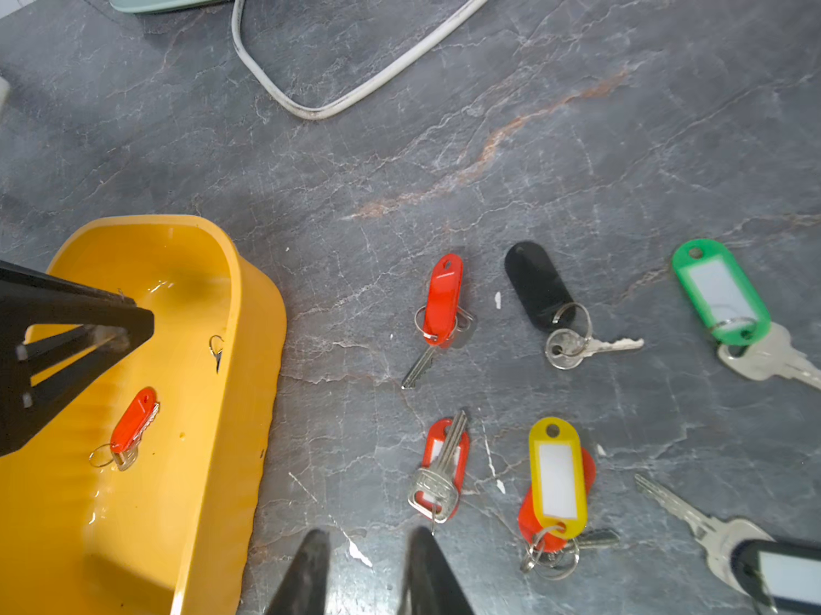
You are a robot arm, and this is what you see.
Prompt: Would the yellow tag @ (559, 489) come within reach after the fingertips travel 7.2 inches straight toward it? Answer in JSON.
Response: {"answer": true}

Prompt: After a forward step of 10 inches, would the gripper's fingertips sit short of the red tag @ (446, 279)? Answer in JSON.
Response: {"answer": false}

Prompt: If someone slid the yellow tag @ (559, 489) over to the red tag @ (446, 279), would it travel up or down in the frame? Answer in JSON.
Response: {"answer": "up"}

